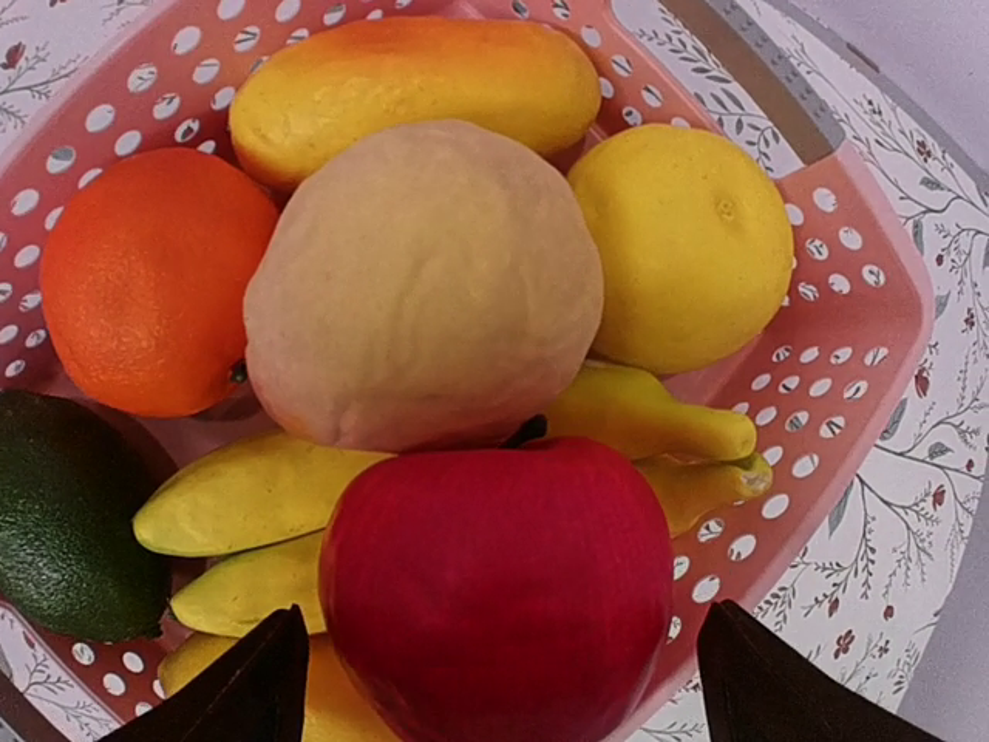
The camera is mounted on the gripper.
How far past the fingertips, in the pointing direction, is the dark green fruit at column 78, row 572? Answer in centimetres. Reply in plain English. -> Something like 1.0 cm.
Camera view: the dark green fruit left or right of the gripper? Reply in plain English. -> Left for the dark green fruit.
